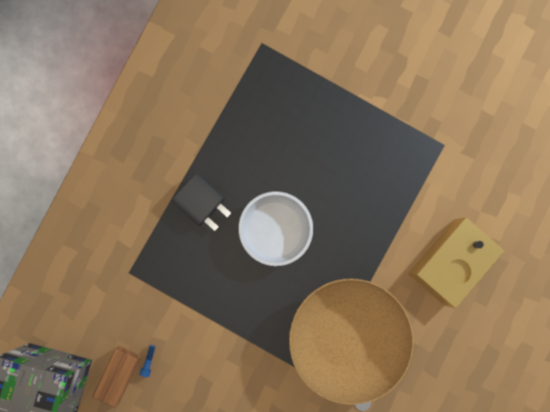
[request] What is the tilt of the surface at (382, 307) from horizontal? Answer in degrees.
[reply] 44
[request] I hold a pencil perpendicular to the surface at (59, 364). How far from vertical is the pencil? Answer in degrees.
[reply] 90
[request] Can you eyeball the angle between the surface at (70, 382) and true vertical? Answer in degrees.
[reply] 0
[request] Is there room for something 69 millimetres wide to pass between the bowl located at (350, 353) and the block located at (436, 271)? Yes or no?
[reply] no
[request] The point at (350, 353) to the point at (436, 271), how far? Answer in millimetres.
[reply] 139
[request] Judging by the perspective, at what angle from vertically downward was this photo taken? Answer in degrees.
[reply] 8
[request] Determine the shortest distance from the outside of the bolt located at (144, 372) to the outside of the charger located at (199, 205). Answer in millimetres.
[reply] 151
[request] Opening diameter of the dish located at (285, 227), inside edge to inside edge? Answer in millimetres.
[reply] 78
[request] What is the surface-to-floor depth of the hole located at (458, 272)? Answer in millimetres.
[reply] 5
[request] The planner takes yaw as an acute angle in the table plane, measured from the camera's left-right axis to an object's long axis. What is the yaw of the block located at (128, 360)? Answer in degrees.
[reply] 65
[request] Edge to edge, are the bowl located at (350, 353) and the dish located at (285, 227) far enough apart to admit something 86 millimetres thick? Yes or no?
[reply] no
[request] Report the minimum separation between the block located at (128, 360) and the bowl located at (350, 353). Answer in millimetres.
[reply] 175
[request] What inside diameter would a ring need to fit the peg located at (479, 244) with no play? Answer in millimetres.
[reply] 9
